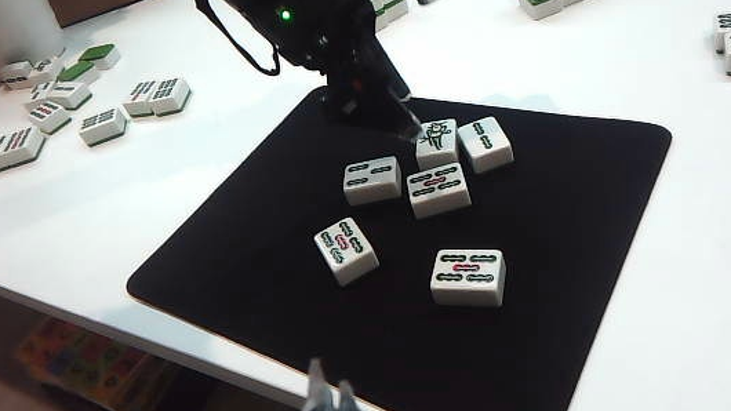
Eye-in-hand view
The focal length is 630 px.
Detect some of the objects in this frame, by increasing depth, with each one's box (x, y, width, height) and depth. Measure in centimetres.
white mahjong tile: [430, 250, 76, 56]; 39.8 cm
white mahjong tile: [313, 218, 66, 69]; 44.4 cm
white mahjong tile: [407, 163, 65, 56]; 46.8 cm
white mahjong tile: [458, 117, 56, 57]; 48.7 cm
white mahjong tile: [343, 156, 58, 50]; 49.6 cm
white mahjong tile: [415, 119, 43, 51]; 50.6 cm
white mahjong tile: [79, 108, 48, 38]; 71.1 cm
white mahjong tile: [149, 77, 41, 39]; 71.6 cm
white mahjong tile: [123, 80, 34, 37]; 73.2 cm
white mahjong tile: [28, 101, 42, 33]; 76.8 cm
white mahjong tile: [46, 81, 45, 29]; 80.3 cm

